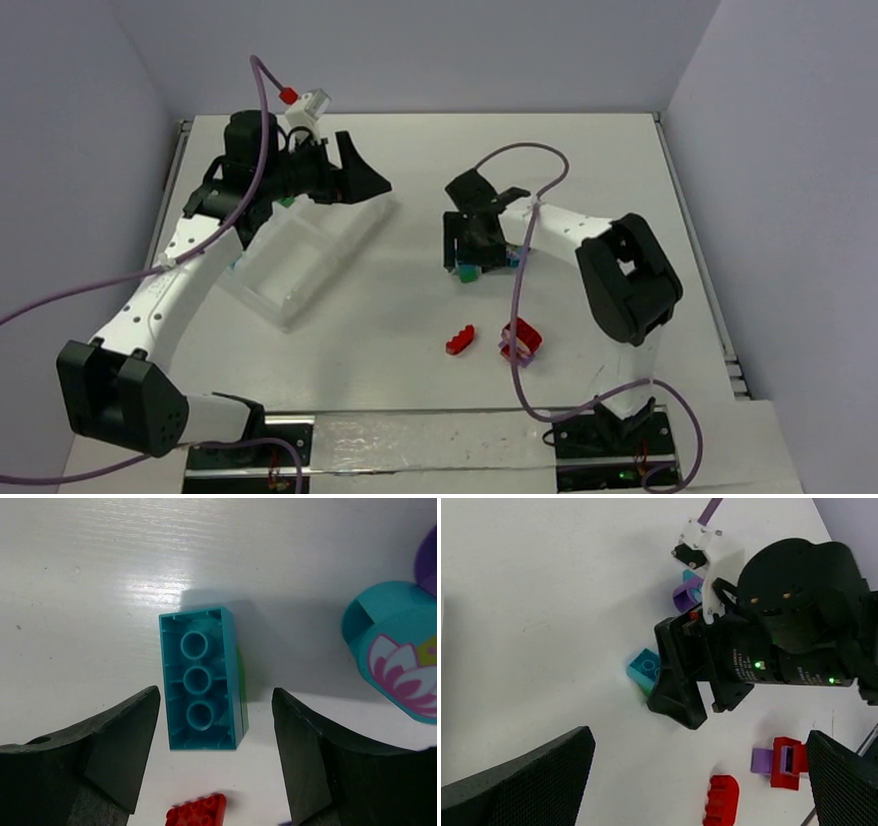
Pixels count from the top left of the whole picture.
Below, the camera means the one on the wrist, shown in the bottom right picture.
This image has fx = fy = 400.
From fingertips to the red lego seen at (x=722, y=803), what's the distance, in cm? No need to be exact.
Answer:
31 centimetres in a straight line.
